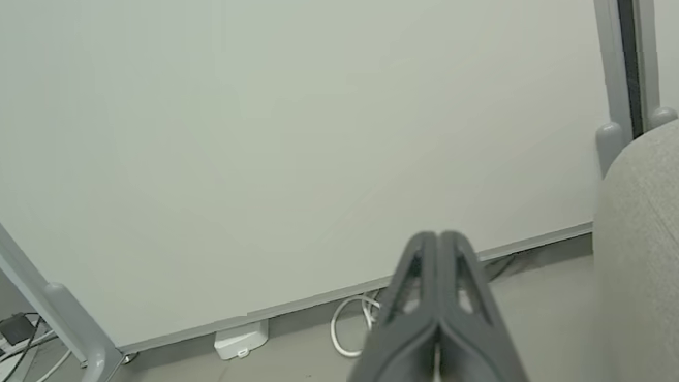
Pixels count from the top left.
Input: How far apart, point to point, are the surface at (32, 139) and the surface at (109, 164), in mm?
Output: 110 mm
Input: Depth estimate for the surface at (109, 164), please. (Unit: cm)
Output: 83.6 cm
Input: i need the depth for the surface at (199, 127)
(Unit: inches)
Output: 30.9 in
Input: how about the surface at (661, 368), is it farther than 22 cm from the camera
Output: yes
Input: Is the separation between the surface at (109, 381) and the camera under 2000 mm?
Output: yes
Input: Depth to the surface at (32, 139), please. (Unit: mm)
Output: 835 mm
